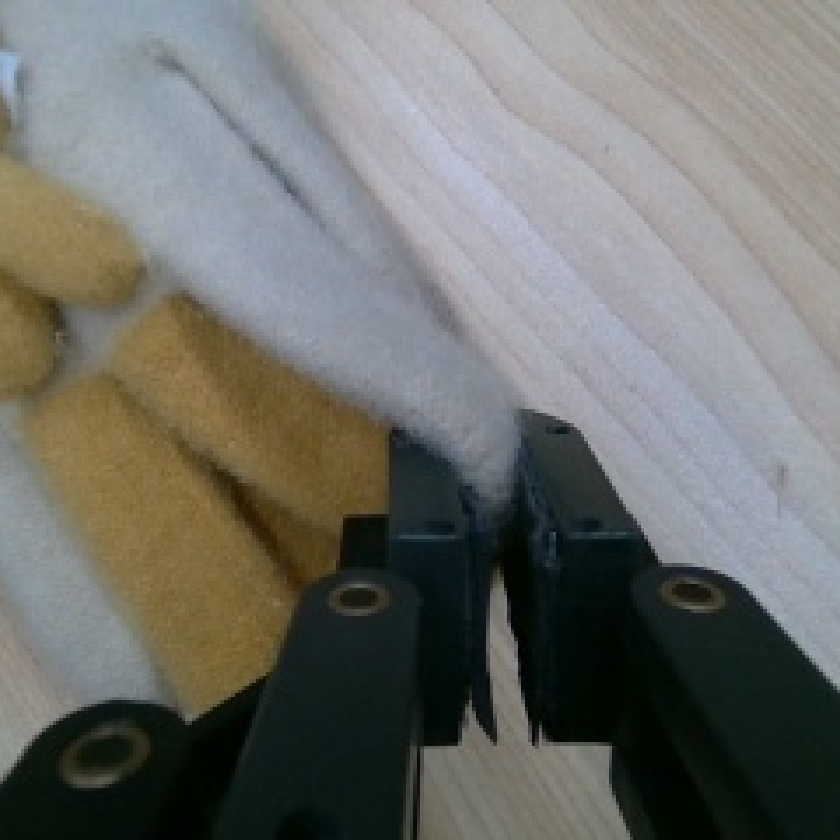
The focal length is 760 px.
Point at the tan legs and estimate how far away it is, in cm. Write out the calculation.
Location: (180, 491)
Edge pixels: (105, 574), (325, 395)
Apparent size = sqrt((325 - 105)**2 + (574 - 395)**2) = 284 px
Real size ~ 3.6 cm
Depth = focal length * real size / apparent size = 760 * 3.6 / 284 = 9.6 cm
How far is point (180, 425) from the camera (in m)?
0.10
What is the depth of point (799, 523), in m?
0.14
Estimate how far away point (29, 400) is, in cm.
9.9
